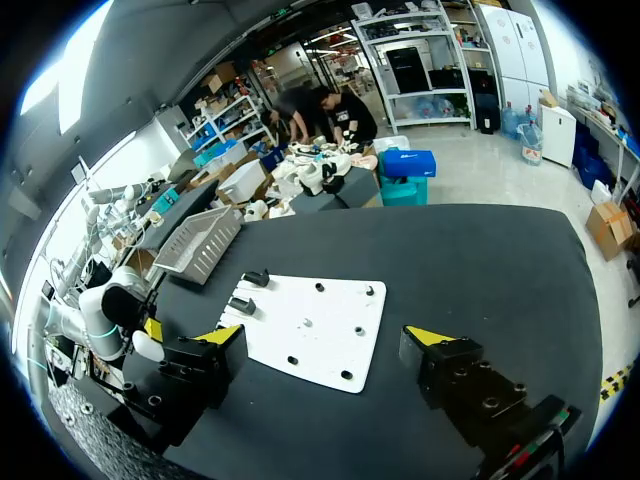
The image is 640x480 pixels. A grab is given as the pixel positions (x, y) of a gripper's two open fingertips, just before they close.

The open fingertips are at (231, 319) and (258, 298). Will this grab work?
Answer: Yes

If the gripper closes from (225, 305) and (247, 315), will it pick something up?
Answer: No

